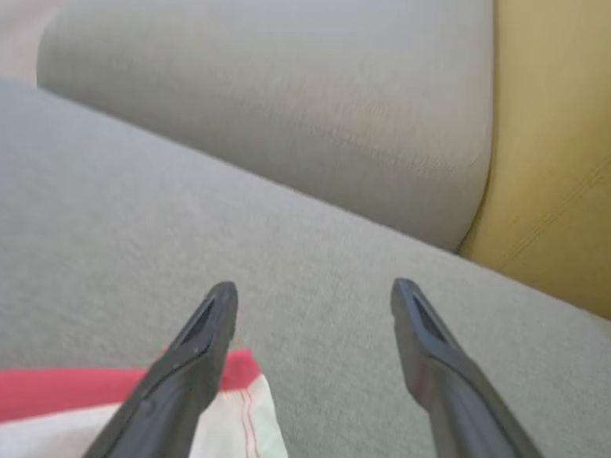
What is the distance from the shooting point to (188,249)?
0.794 ft

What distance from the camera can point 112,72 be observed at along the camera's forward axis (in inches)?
17.38

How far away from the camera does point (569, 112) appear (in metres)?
0.366

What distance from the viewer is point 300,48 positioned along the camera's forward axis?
0.477 meters

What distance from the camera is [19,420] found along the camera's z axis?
136 millimetres

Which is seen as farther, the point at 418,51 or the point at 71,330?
the point at 418,51

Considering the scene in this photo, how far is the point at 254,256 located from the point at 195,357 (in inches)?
6.76

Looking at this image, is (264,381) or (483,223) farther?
(483,223)

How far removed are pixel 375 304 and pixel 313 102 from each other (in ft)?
0.888

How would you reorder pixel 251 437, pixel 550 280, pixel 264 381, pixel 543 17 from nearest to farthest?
pixel 251 437
pixel 264 381
pixel 550 280
pixel 543 17

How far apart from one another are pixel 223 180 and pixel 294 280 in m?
0.107

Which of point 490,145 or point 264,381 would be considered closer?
point 264,381

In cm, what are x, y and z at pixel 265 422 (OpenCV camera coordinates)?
(-1.8, 8.8, 16.7)

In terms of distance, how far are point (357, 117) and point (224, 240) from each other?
0.249 metres

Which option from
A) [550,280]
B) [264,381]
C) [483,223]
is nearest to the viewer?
[264,381]

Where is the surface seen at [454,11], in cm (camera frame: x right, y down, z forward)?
(26.2, -38.2, 70.0)

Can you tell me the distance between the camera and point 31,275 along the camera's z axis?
20.7 centimetres

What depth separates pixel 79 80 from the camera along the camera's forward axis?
1.474ft

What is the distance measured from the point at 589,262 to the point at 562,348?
149mm

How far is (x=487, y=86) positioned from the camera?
1.884 ft

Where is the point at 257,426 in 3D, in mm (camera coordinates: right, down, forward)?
(-21, 88, 165)

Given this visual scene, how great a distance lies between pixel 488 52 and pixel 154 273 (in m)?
0.668

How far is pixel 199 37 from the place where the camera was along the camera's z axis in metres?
0.462
